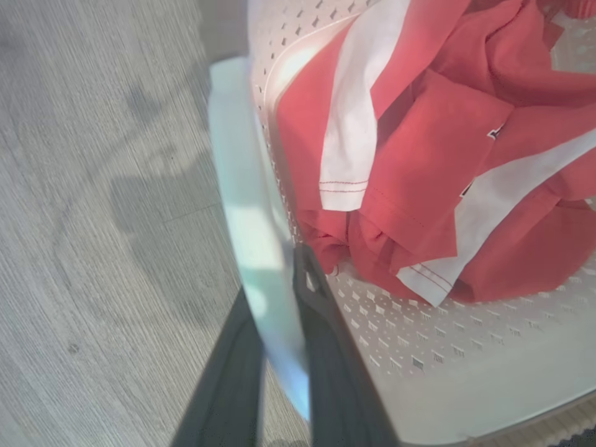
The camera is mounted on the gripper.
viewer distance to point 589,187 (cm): 16.9
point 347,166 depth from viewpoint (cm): 17.3
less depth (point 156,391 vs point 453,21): point 453,21
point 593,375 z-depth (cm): 13.6
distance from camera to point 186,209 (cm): 24.8
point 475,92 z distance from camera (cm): 15.3
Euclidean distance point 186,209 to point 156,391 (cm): 18.0
